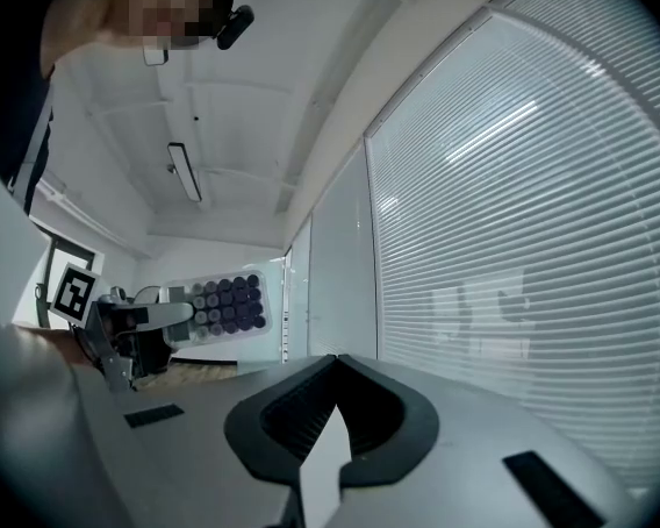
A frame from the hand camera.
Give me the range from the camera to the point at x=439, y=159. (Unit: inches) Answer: Approx. 20.2 in.
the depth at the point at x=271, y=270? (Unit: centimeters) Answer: Approx. 338.8 cm.
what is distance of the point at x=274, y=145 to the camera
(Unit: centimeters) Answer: Approx. 211.2 cm.
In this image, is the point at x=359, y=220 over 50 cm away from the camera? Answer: Yes.
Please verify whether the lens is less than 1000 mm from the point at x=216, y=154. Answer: No.
